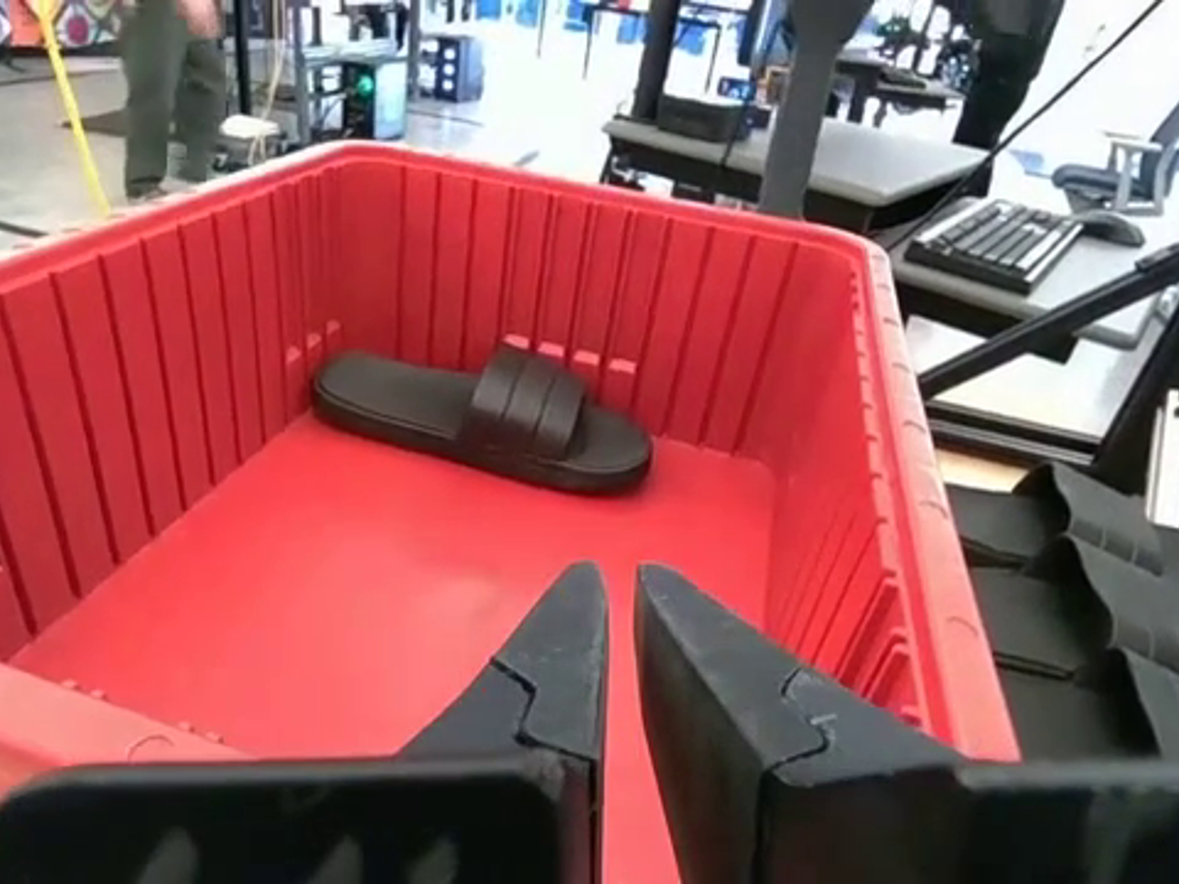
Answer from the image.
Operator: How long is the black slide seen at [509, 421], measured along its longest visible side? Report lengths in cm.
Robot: approx. 27.5 cm
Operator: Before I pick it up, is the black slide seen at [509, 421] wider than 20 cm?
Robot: no
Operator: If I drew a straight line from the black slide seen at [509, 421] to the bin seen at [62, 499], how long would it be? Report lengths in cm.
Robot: approx. 29.8 cm
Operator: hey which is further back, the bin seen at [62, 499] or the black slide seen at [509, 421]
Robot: the black slide
